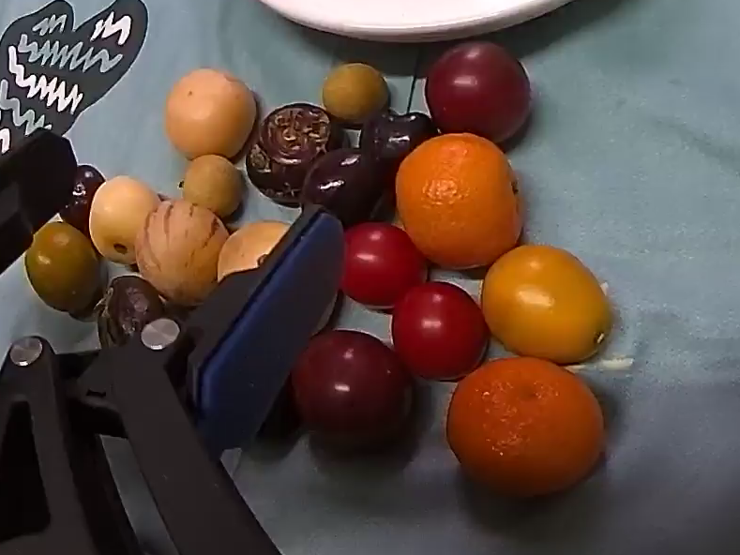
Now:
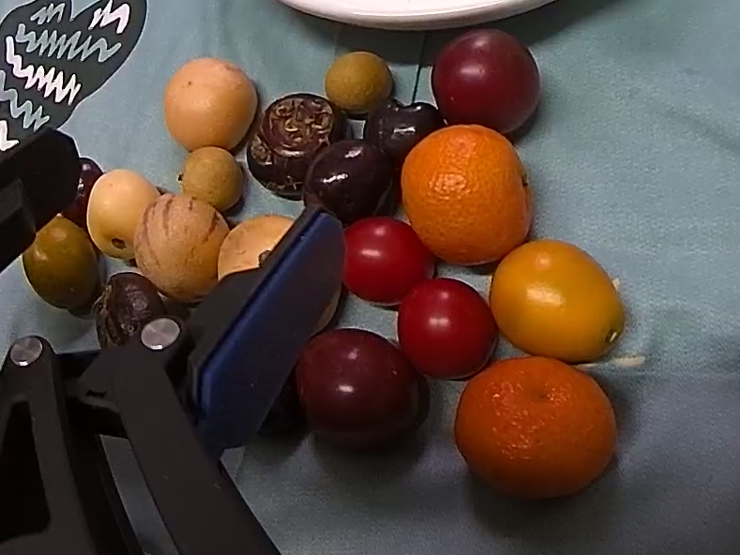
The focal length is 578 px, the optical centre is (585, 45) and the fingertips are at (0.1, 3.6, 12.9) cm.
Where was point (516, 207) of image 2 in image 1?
[507, 213]
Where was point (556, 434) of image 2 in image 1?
[543, 431]
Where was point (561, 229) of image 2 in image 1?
[551, 234]
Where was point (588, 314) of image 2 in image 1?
[577, 316]
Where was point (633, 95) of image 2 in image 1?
[621, 105]
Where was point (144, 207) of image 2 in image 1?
[146, 213]
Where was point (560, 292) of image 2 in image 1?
[549, 295]
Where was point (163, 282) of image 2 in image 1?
[164, 285]
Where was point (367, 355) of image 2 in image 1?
[362, 356]
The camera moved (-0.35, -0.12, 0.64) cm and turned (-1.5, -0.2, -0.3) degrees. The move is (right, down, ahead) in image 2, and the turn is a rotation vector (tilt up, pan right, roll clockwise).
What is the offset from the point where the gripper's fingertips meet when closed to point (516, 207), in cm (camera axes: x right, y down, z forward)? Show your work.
Match in image 1: (507, 213)
Lens distortion: too large to triangulate
Depth by eye ≈ 17.5 cm
Right of the camera ≈ -2.2 cm
Down from the camera ≈ 5.1 cm
From the fingertips = (right, down, depth) - fingertips = (-2.2, 5.1, 17.5) - (0.1, 3.6, 12.9) = (-2.3, 1.5, 4.6) cm
If I closed now, would that point be between the fingertips? no
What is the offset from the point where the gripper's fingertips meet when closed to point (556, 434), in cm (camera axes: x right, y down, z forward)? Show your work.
Match in image 1: (543, 431)
Lens distortion: large, but it mostly cancels out here
Without the rotation = (543, 431) rotated by (1.5, 0.2, 0.3) degrees = (544, 409)
Shift in y = 409 - 434 = -25 px
Pixels from centre = 409 - 45 = 364 px
Depth = (focal length · move down - pixels from centre · move ahead) / shift = (578 · (-0.12) - 364 · 0.64) / (-25) = (-69.36 - 232.96) / (-25) = -302.32 / (-25) = 12.1 cm
Right of the camera ≈ -0.7 cm
Down from the camera ≈ 9.8 cm
From the fingertips = (right, down, depth) - fingertips = (-0.7, 9.8, 12.1) - (0.1, 3.6, 12.9) = (-0.8, 6.2, -0.8) cm
If I closed now, would that point be between the fingertips? no
